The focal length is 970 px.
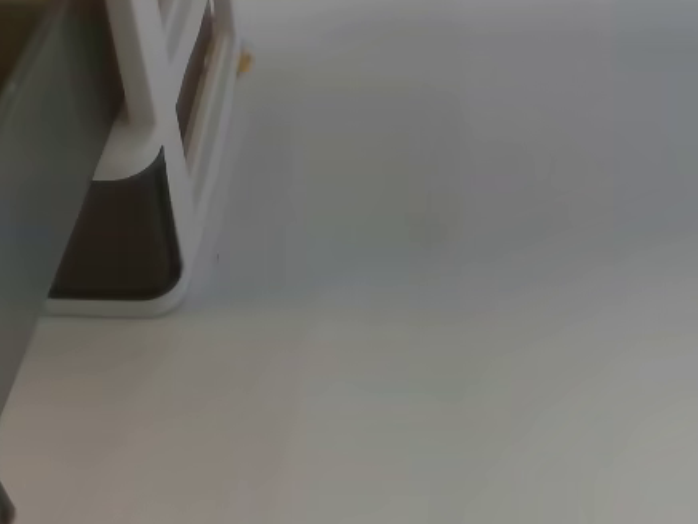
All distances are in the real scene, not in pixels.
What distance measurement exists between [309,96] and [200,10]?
11.3cm

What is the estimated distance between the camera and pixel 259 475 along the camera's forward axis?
40.6cm

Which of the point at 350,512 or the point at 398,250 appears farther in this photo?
the point at 398,250

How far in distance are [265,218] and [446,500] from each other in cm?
17.4

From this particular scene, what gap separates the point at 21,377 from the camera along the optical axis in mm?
432

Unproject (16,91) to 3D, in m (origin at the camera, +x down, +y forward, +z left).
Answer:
(-0.054, 0.305, 0.105)

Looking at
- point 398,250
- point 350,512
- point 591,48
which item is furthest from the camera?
point 591,48

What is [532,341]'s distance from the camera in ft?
1.482

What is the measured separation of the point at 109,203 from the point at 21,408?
9.8 centimetres

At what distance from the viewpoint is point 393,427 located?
421 mm

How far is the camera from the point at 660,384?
17.26 inches

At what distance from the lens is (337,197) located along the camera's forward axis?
508mm

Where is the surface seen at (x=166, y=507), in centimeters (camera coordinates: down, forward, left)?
(10.0, 39.6, 7.4)

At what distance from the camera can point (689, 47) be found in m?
0.594

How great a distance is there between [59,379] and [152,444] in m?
0.056

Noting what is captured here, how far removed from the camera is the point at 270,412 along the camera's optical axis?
424 millimetres

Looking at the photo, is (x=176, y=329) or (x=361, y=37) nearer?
(x=176, y=329)

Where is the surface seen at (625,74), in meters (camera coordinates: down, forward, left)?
(-0.109, 0.576, -0.161)

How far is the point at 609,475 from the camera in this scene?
41.0 cm

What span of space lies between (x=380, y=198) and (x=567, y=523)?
0.625ft

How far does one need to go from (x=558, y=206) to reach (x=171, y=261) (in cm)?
20.0

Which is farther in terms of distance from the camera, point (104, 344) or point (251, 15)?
point (251, 15)

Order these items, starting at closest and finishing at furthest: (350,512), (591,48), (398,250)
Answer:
(350,512) < (398,250) < (591,48)
